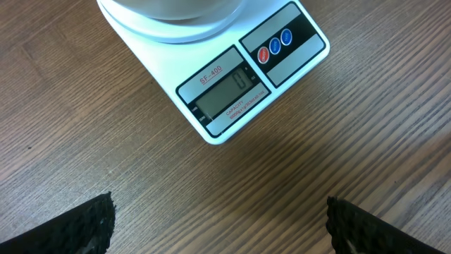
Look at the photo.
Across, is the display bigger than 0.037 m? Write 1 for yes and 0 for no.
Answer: 0
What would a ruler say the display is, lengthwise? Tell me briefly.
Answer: I'd say 0.051 m.
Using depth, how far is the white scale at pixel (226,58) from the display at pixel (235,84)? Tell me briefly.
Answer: Straight line: 0.024 m.
